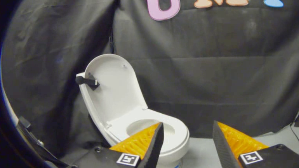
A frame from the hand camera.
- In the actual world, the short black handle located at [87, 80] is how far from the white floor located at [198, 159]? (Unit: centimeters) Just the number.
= 74.7
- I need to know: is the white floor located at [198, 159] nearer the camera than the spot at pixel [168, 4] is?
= yes
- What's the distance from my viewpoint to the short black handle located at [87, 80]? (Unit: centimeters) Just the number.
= 56.6
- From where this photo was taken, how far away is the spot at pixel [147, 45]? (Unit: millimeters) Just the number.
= 891
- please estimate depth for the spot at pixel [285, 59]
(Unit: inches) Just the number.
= 16.2
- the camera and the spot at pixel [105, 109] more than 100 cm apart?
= no
